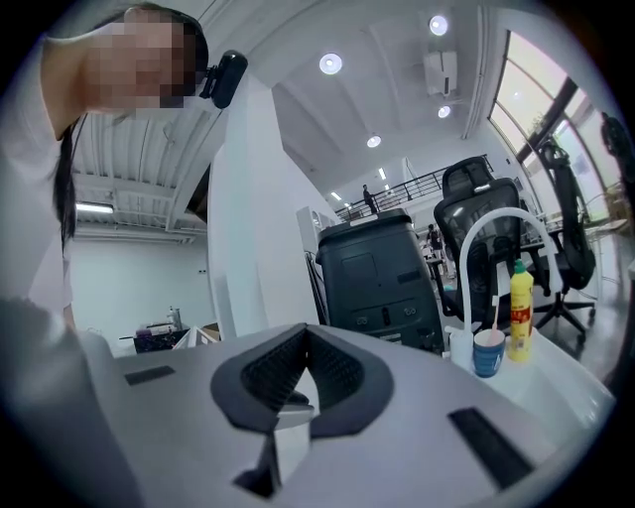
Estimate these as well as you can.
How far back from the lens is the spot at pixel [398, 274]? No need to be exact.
24 in

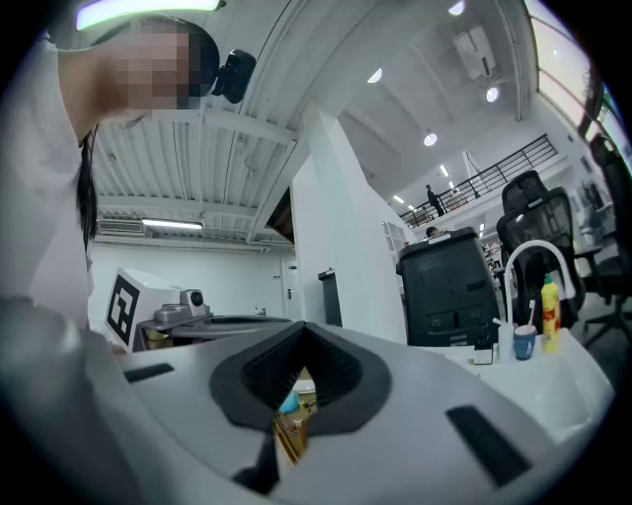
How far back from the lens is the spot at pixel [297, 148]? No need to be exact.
56 in

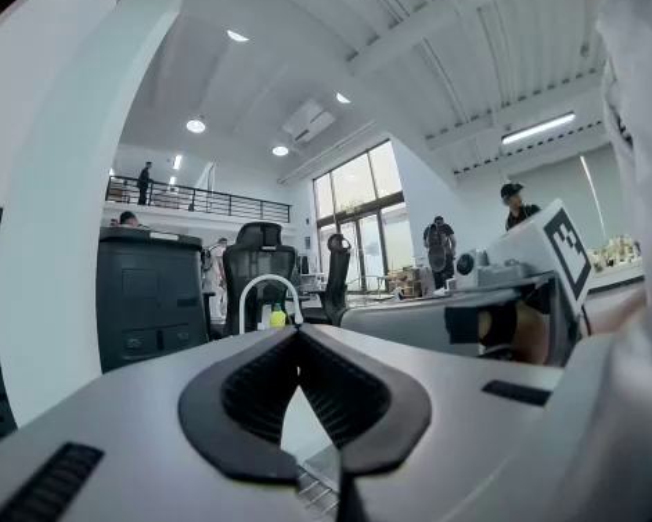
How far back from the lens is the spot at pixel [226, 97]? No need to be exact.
135 in

